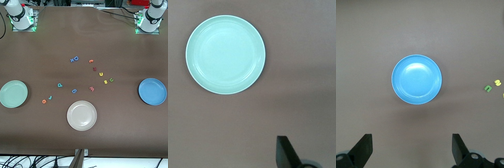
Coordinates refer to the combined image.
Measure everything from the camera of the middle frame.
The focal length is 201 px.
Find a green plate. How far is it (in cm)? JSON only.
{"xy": [225, 54], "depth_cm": 52.2}
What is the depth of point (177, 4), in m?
0.505
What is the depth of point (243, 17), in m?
0.511
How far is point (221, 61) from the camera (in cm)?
52.4
